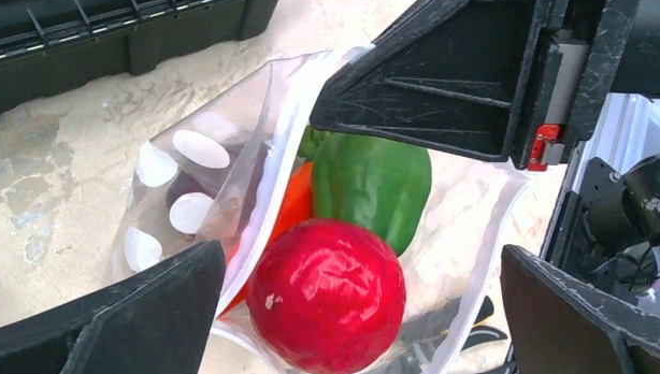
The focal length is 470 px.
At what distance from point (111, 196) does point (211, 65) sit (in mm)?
151

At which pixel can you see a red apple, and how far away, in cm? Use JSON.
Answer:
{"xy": [328, 292], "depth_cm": 19.1}

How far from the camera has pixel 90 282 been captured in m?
0.347

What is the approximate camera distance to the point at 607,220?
1.563 ft

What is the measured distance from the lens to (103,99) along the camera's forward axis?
1.310 feet

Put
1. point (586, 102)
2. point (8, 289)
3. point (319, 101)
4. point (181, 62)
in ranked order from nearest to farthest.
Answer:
point (586, 102)
point (319, 101)
point (8, 289)
point (181, 62)

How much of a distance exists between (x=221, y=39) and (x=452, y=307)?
12.96 inches

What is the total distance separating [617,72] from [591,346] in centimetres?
11.1

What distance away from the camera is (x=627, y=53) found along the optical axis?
0.141 meters

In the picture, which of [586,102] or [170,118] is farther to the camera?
[170,118]

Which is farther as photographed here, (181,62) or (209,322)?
(181,62)

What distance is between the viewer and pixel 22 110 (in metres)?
0.376

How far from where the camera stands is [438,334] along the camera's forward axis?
0.394 meters

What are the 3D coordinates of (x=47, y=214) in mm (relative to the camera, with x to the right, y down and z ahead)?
(-200, 19, 355)

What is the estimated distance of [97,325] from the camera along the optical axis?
8.8cm

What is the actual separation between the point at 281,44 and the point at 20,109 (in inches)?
8.96

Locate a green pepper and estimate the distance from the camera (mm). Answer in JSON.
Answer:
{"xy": [371, 181], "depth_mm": 274}

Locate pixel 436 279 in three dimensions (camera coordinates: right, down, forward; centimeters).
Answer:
(10.3, 8.8, 43.5)

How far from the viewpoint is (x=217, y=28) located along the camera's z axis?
422 millimetres
